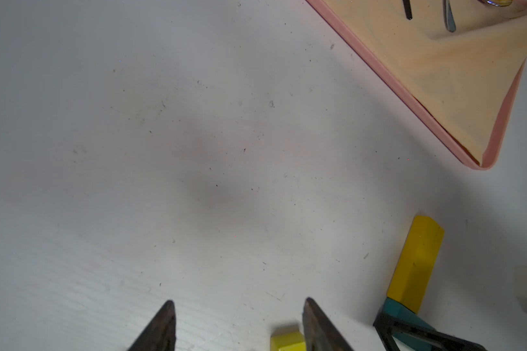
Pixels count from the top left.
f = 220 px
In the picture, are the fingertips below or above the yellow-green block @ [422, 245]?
Below
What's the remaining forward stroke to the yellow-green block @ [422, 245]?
Around 4.4 in
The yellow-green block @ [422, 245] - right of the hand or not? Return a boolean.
True
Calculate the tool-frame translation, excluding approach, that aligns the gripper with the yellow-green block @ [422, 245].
Right: 7.5 in; down: 2.5 in
